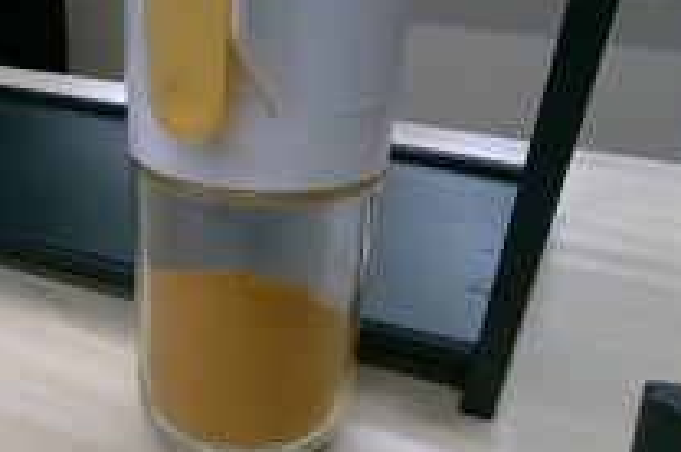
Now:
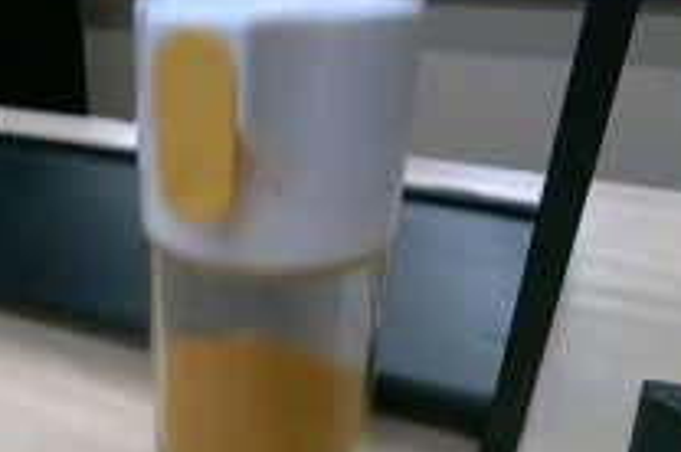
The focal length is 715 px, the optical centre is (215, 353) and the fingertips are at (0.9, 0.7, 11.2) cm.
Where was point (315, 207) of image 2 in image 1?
[308, 128]
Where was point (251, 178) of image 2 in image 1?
[244, 94]
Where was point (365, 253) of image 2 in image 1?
[356, 180]
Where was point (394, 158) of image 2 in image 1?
[391, 80]
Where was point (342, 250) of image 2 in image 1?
[333, 176]
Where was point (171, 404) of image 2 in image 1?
[154, 335]
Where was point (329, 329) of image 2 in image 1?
[316, 260]
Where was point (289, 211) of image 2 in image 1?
[281, 131]
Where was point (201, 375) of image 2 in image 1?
[185, 304]
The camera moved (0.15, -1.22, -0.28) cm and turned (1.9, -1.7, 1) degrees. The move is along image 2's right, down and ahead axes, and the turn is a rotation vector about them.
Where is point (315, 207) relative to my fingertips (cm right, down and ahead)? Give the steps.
Match in image 1: (308, 128)
Lens distortion: small
Without the rotation = (308, 128) rotated by (-1.9, 1.7, -1) degrees = (325, 151)
Parallax in y = 151 - 207 = -56 px
Pixels from centre = 151 - 353 = -202 px
Depth = (focal length * move down - pixels from centre * move ahead) / parallax = (715 * (-1.22) - (-202) * (-0.28)) / (-56) = (-872.3 - 56.56) / (-56) = -928.86 / (-56) = 16.6 cm
Right of the camera = (x - centre x) * depth / focal length = (315 - 215) * 16.6 / 715 = 2.3 cm
Down from the camera = (y - centre y) * depth / focal length = (207 - 353) * 16.6 / 715 = -3.4 cm
Offset = (right, down, depth) - fingertips = (2.3, -3.4, 16.6) - (0.9, 0.7, 11.2) = (1.4, -4.1, 5.4) cm
Between the fingers? no
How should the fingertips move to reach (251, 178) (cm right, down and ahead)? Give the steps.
Match in image 1: (244, 94)
Lens distortion: small
Without the rotation = (244, 94) rotated by (-1.9, 1.7, -1) degrees = (261, 119)
Parallax in y = 119 - 178 = -59 px
Pixels from centre = 119 - 353 = -234 px
Depth = (focal length * move down - pixels from centre * move ahead) / parallax = (715 * (-1.22) - (-234) * (-0.28)) / (-59) = (-872.3 - 65.52) / (-59) = -937.82 / (-59) = 15.9 cm
Right of the camera = (x - centre x) * depth / focal length = (251 - 215) * 15.9 / 715 = 0.8 cm
Down from the camera = (y - centre y) * depth / focal length = (178 - 353) * 15.9 / 715 = -3.9 cm
Offset = (right, down, depth) - fingertips = (0.8, -3.9, 15.9) - (0.9, 0.7, 11.2) = (-0.1, -4.6, 4.7) cm
Between the fingers? no
